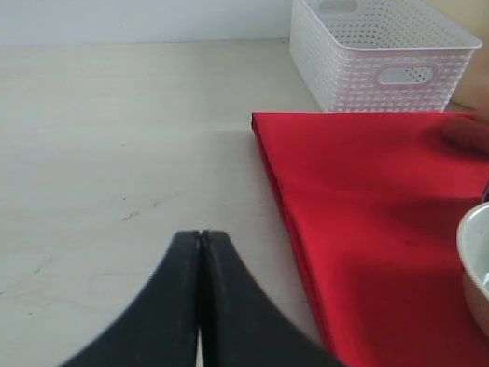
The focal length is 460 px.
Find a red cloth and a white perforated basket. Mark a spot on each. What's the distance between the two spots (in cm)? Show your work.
Red cloth: pixel (374, 192), depth ≈ 39.0 cm
White perforated basket: pixel (362, 36), depth ≈ 66.3 cm
Gap across the image ≈ 21.2 cm
Depth gap = 66.3 − 39.0 = 27.3 cm
Distance = √(gap across the image² + depth gap²) = √(21.2² + 27.3²) = 34.6 cm
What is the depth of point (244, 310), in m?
0.079
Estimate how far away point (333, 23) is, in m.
0.654
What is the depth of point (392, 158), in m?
0.424
